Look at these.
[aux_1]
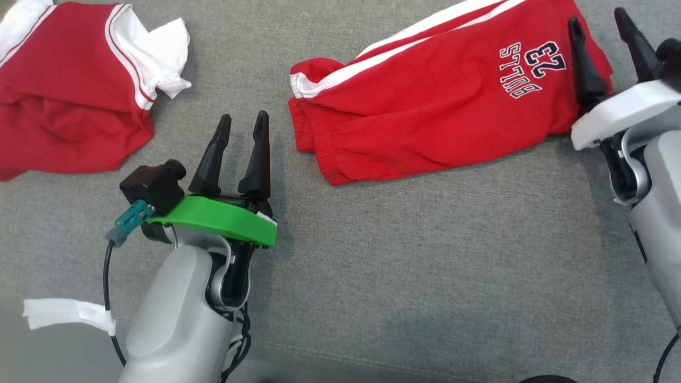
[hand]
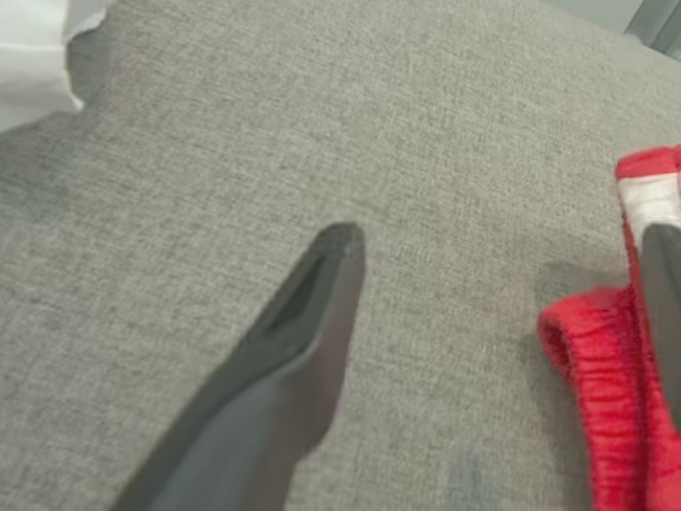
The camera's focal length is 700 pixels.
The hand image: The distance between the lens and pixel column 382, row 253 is 17.3 cm.
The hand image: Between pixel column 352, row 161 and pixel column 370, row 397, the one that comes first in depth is pixel column 370, row 397.
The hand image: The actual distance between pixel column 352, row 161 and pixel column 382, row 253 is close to 3.2 cm.
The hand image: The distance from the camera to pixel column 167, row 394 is 14.0 cm.
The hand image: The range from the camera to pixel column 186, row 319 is 15.0 cm.
